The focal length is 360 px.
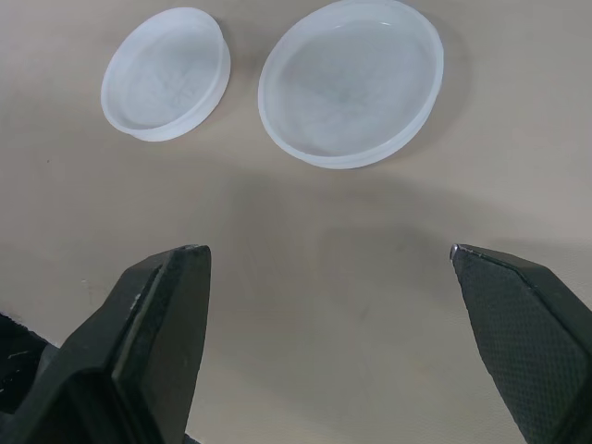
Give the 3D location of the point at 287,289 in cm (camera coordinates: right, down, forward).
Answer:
(-0.4, 2.2, 12.1)

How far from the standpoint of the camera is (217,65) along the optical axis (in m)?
0.159

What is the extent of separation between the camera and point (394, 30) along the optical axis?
0.422ft

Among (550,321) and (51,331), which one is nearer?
(550,321)

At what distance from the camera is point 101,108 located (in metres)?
0.182

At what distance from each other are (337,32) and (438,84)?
0.048 m

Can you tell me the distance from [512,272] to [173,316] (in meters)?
0.064

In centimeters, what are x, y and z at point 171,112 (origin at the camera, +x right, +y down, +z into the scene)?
(-5.8, -5.1, 16.5)

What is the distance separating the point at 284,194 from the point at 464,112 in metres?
0.068

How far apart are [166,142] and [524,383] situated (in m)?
0.153

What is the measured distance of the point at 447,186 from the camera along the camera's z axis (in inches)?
4.56

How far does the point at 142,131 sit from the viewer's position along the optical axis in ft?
0.512

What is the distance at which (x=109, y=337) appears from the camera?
5.6 centimetres

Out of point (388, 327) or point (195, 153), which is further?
point (195, 153)

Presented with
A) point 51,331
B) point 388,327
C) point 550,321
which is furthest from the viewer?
point 51,331

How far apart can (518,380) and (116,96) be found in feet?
0.621

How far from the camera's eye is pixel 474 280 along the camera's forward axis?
0.083 meters

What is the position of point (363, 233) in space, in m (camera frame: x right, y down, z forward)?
(0.022, 0.004, 0.120)

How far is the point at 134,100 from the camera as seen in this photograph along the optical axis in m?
0.171

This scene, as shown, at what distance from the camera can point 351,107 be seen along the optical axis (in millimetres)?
134

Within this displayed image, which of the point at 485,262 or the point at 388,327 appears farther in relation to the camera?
the point at 388,327

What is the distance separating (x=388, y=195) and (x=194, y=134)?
0.290 ft

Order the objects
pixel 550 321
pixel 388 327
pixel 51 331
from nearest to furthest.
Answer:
pixel 550 321
pixel 388 327
pixel 51 331
